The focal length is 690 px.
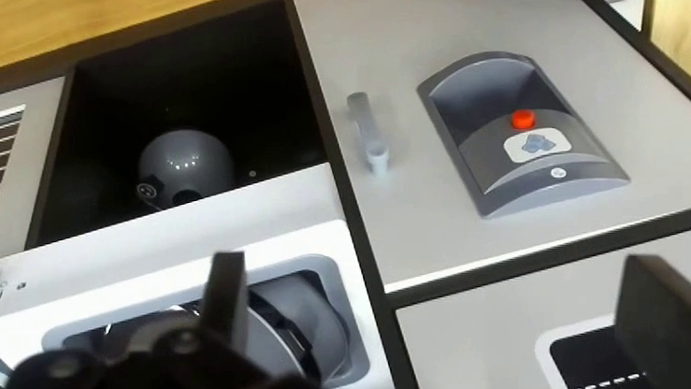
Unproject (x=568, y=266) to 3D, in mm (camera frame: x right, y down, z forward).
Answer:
(149, 48, 467)

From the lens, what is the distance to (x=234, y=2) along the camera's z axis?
896 mm

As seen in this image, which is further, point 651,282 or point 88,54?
point 88,54

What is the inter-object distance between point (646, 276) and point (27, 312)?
0.514m

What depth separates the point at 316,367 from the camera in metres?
0.574

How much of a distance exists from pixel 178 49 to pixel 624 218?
61.7 centimetres

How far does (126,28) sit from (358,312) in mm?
550

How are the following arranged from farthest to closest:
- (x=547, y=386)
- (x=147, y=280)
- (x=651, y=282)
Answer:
(x=147, y=280)
(x=547, y=386)
(x=651, y=282)

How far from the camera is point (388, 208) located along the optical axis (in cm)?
54.1

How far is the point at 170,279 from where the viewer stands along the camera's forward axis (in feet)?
1.786

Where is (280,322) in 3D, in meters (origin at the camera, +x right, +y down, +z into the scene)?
(-0.054, 0.104, 0.555)

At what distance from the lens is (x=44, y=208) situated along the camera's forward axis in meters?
0.667

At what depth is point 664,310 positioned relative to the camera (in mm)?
144

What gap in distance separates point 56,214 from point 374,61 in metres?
0.362

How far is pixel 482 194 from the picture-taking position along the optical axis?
0.517 metres

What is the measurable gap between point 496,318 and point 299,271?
196 millimetres

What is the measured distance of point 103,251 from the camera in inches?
23.25

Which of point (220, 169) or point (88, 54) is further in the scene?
point (220, 169)

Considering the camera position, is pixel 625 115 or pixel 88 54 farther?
pixel 88 54

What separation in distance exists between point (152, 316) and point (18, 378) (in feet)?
1.609

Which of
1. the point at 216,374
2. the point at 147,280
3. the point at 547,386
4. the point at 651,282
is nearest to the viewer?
the point at 216,374

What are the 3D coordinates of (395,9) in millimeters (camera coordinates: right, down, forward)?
(57, -210, 785)

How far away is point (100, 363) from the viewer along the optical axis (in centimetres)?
11.2
